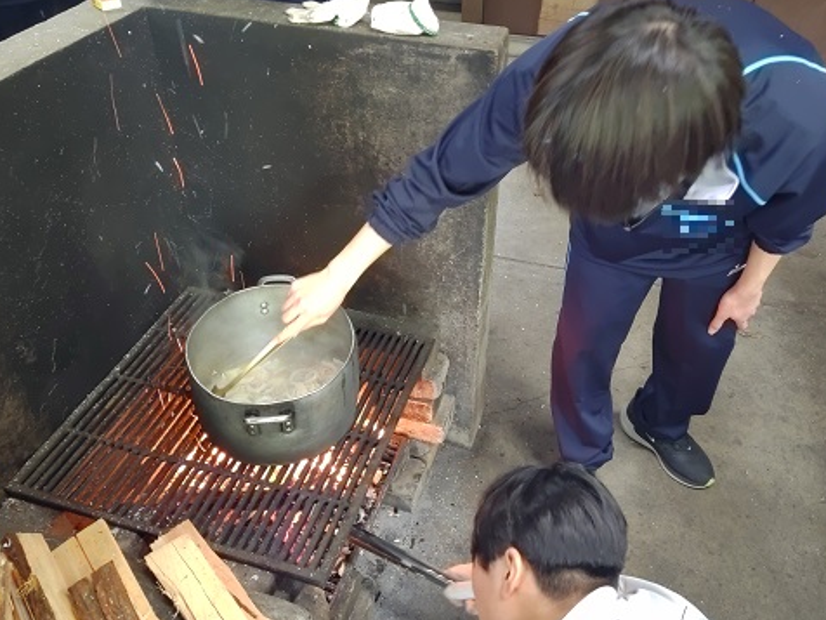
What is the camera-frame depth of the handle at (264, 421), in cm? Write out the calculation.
Opposite edges: (244, 424), (294, 422)
Real span across the line of sight ≈ 9.0 cm
Span in the image = √((294 - 244)² + (424 - 422)²) = 50 px
Focal length ≈ 750 px
Distance = focal length · real span / span in the image = 750 · 9.0 / 50 = 135.0 cm
